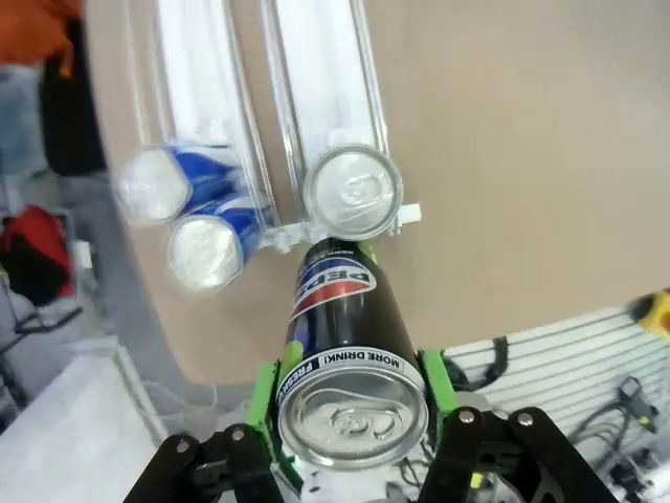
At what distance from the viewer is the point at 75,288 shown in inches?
47.70

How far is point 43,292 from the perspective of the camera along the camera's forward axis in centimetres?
113.8

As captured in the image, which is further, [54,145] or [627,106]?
[54,145]

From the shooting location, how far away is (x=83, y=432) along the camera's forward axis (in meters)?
1.170

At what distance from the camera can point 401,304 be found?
0.397 metres

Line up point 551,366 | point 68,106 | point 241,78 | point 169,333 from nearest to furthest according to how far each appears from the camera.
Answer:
point 241,78 < point 169,333 < point 551,366 < point 68,106

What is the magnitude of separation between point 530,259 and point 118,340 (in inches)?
65.22

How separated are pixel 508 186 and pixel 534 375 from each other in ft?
1.309

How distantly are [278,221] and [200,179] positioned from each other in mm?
135

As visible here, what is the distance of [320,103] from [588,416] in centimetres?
76.2

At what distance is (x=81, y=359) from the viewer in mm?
1466

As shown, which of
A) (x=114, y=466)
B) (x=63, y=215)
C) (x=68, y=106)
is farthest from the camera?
(x=114, y=466)

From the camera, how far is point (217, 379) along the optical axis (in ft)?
1.414

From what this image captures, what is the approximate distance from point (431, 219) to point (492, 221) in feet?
0.214

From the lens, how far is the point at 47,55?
0.661m

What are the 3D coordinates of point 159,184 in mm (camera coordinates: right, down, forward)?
(-113, -53, 212)

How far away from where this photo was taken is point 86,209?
1296 mm

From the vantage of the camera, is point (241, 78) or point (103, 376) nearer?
point (241, 78)

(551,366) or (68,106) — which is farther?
(68,106)

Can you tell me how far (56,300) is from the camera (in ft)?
3.827

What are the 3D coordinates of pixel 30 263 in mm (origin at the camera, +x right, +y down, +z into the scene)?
(-1180, -28, 1090)

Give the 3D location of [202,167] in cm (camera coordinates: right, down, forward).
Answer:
(-9.5, -7.0, 23.8)

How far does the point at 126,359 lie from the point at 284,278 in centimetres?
149.0
